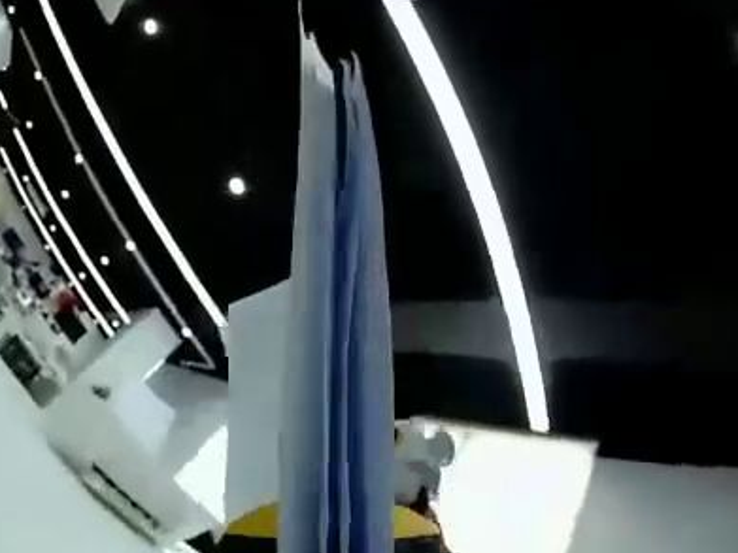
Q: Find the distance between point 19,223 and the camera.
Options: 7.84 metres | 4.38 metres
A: 4.38 metres
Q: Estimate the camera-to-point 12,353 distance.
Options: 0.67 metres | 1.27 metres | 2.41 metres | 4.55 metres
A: 2.41 metres
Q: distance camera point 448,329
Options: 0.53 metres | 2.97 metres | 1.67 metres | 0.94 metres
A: 2.97 metres
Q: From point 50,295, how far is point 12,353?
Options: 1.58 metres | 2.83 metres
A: 2.83 metres
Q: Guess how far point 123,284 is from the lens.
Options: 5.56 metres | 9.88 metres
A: 5.56 metres
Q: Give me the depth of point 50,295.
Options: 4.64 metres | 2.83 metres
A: 4.64 metres
